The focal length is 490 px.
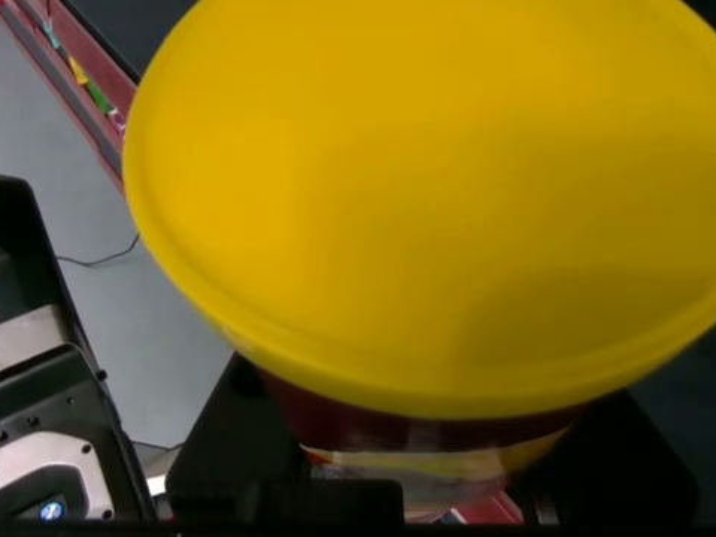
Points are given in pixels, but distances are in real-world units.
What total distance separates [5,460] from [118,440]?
8.6 cm

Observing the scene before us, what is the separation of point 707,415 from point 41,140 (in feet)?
6.276

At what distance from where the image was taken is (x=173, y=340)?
1254 mm

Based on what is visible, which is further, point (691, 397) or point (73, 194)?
point (73, 194)

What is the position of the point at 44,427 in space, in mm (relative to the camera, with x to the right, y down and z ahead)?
(-278, 141, 434)

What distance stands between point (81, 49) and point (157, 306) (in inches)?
36.09

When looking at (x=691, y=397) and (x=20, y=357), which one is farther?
(x=20, y=357)

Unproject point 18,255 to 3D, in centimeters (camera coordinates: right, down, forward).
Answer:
(-34.9, -1.3, 50.5)

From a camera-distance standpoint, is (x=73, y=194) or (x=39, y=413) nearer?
(x=39, y=413)

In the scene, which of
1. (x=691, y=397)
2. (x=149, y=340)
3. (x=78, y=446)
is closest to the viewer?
(x=691, y=397)

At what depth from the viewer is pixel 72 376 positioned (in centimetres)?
46.2

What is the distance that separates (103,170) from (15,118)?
46.8 centimetres

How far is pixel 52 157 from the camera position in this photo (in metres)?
1.585

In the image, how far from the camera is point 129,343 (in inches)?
50.06

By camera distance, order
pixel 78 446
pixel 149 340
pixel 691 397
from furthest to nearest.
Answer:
pixel 149 340, pixel 78 446, pixel 691 397

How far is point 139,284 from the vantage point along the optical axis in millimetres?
1349

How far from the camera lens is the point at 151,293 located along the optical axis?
1.330m

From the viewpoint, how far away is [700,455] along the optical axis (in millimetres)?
235

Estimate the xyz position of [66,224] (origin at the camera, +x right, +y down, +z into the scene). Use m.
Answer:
(-0.867, -0.130, 1.460)

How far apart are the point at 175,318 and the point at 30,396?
0.857 meters

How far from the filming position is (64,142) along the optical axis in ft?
5.278

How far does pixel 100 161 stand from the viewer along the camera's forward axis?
154.7 centimetres

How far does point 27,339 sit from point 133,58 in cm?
27.6
